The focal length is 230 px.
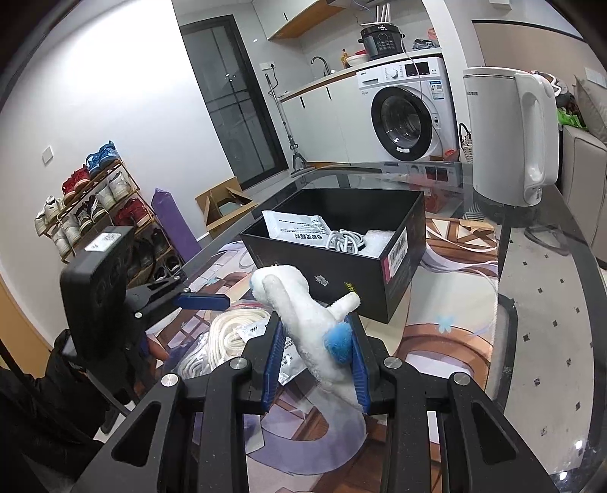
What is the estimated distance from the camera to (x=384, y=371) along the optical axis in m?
0.075

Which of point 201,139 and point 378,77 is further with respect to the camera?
point 201,139

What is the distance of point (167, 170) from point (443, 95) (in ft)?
5.675

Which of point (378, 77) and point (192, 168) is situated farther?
point (192, 168)

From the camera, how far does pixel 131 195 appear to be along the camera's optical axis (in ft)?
3.288

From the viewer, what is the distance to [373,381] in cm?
7.2

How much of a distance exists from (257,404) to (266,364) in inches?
0.67

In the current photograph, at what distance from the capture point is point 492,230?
240 millimetres

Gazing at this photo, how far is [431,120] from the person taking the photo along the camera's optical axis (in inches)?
36.89

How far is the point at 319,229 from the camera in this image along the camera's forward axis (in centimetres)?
28.7

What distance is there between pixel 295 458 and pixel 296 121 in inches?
99.30

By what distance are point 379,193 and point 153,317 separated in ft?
0.898

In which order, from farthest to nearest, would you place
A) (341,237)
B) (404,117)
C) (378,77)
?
(404,117) > (378,77) > (341,237)

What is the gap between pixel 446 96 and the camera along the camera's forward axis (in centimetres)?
84.6

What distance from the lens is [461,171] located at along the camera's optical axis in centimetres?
41.4

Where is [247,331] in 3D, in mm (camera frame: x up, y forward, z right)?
(-60, 192, -58)

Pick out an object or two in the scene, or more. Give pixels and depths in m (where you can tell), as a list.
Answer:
- coiled white cable (345,239)
- printed mat (455,303): 0.185 m
- open black box (402,250): 0.187 m
- washing machine (410,114): 1.156 m
- white packet (296,228): 0.273 m
- glass table (539,288)

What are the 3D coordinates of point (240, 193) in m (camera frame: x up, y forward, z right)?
(0.438, 1.382, -0.473)
